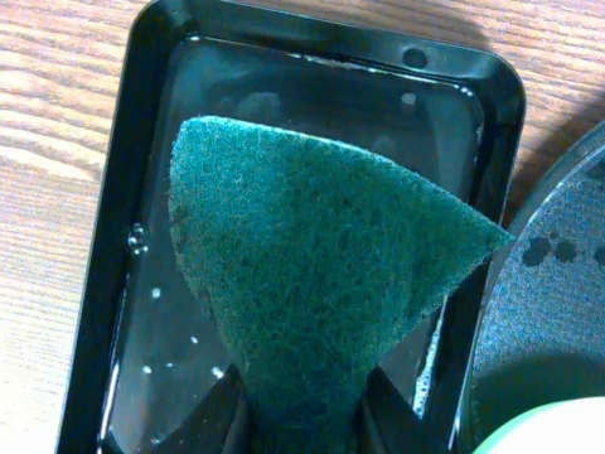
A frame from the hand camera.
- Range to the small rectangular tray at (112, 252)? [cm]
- 21 cm
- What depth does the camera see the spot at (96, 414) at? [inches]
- 9 in
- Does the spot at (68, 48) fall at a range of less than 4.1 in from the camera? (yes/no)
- no
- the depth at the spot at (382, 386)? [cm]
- 7 cm
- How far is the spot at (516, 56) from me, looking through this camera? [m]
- 0.23 m
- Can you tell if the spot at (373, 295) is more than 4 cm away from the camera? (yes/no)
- yes
